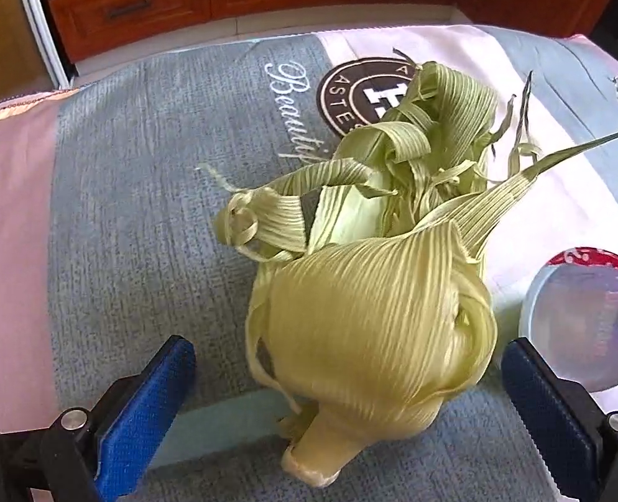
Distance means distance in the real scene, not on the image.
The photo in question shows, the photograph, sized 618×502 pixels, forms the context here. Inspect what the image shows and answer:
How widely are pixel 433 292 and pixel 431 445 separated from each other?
0.239 ft

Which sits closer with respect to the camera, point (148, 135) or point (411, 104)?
point (411, 104)

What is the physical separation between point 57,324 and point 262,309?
0.302 feet

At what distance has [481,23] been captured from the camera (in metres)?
0.996

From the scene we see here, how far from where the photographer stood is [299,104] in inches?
7.11

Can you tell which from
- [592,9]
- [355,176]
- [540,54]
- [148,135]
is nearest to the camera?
[355,176]

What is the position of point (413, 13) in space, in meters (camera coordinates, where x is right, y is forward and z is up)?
(0.332, 1.065, 0.795)

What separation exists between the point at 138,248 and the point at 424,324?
11.2 cm

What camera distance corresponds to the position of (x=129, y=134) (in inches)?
6.48

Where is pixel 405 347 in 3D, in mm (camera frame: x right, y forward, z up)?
(18, 68, -18)

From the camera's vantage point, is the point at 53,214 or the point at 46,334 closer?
the point at 46,334

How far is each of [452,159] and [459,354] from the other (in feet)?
0.287

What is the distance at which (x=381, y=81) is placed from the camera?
0.194 meters

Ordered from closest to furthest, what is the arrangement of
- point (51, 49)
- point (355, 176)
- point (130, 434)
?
point (130, 434), point (355, 176), point (51, 49)

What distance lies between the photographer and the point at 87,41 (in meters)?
0.766

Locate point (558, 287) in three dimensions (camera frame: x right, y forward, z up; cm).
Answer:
(8.9, 11.6, -1.4)

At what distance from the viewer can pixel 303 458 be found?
0.083 m

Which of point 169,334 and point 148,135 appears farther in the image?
point 148,135

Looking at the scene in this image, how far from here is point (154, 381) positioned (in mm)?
90

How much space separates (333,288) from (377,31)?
0.215 meters

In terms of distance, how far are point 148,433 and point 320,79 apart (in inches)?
7.19

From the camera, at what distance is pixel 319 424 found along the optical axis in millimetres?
84

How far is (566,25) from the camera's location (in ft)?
2.301
